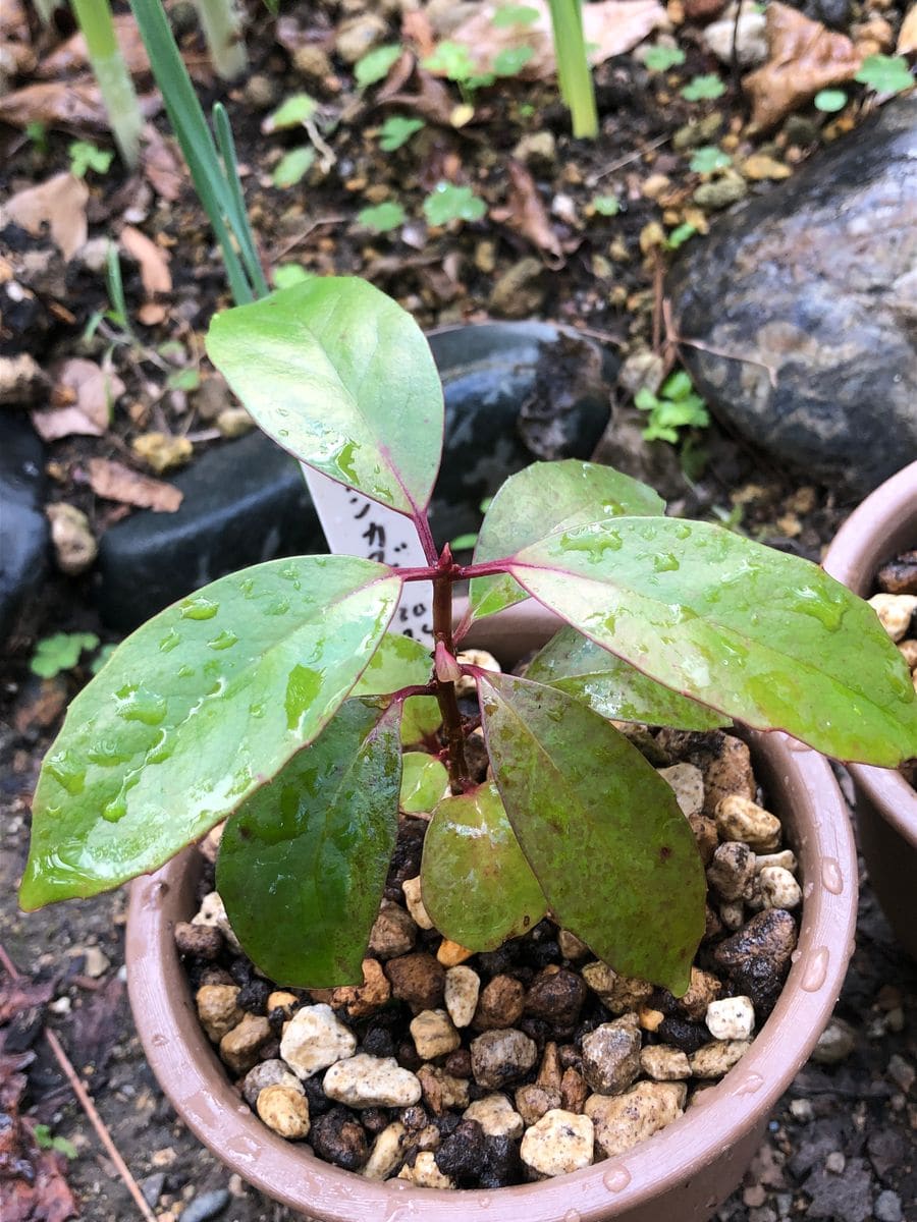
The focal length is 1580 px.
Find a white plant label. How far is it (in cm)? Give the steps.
Pixel: (378, 545)
Edges: (302, 464), (432, 646)
Size in pixels = √((432 - 302)² + (646 - 464)²) = 224 px
Physical size ≈ 4.0 cm
Distance from the camera = focal length · physical size / size in pixels = 1580 · 4.0 / 224 = 28.2 cm
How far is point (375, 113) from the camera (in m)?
0.441
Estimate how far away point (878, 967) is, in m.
0.310
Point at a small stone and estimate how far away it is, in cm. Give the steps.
Pixel: (372, 1082)
Edges: (324, 1077), (420, 1088)
Size in pixels = √((420 - 324)² + (1088 - 1077)²) = 97 px
Physical size ≈ 1.4 cm
Distance from the camera = focal length · physical size / size in pixels = 1580 · 1.4 / 97 = 22.8 cm
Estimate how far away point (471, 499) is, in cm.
38.8
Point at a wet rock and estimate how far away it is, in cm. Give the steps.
Pixel: (634, 1114)
Edges: (595, 1132), (686, 1089)
Size in pixels = √((686 - 595)² + (1132 - 1089)²) = 101 px
Physical size ≈ 1.5 cm
Distance from the camera = focal length · physical size / size in pixels = 1580 · 1.5 / 101 = 23.5 cm
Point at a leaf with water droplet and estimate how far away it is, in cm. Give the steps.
Pixel: (197, 717)
Edges: (20, 893), (373, 563)
Size in pixels = √((373 - 20)² + (893 - 563)²) = 483 px
Physical size ≈ 5.8 cm
Distance from the camera = focal length · physical size / size in pixels = 1580 · 5.8 / 483 = 19.0 cm
